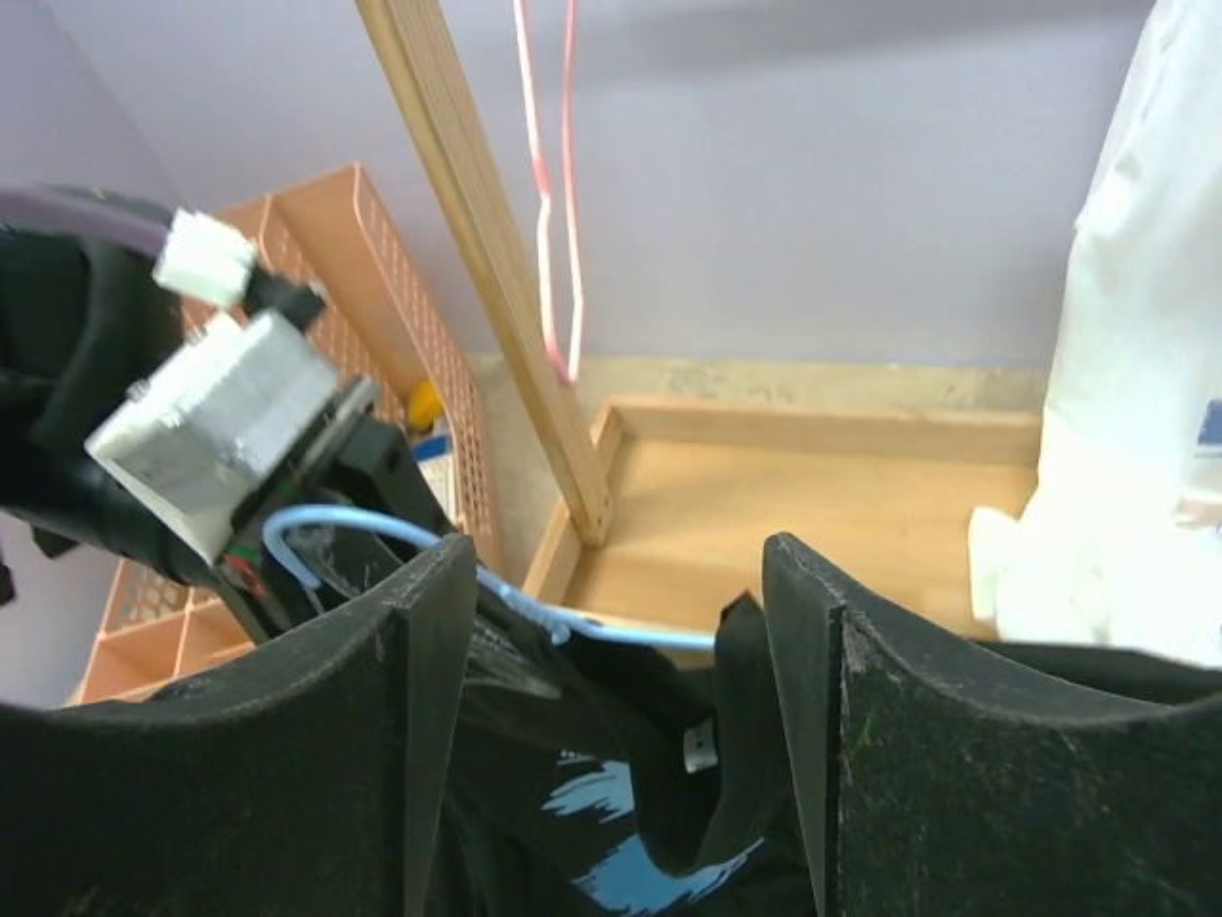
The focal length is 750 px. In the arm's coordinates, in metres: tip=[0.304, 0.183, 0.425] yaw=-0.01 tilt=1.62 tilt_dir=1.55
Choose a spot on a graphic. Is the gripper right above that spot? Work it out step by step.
Graphic: at (625, 883)
Spot straight below the gripper: (720, 782)
Gap right in the image: about -0.082 m
Gap up in the image: about 0.018 m (measured parallel to the ground, though from here the point appears below the landing spot)
Image right, in the arm's axes = (cos(yaw), sin(yaw)) = (cos(-0.01), sin(-0.01)) = (1.000, -0.010)
Image up, in the arm's axes = (-sin(yaw), cos(yaw)) = (0.010, 1.000)
Move = gap right * image right + gap up * image up = -0.082 * (1.000, -0.010) + 0.018 * (0.010, 1.000) = (-0.082, 0.019) m
New position = tip + move = (0.304, 0.183) + (-0.082, 0.019) = (0.222, 0.202) m
Length of the move = sqrt((-0.082)^2 + 0.019^2) = 0.084 m
Lined up (within 0.02 m)? 0.084 >= 0.02, so no
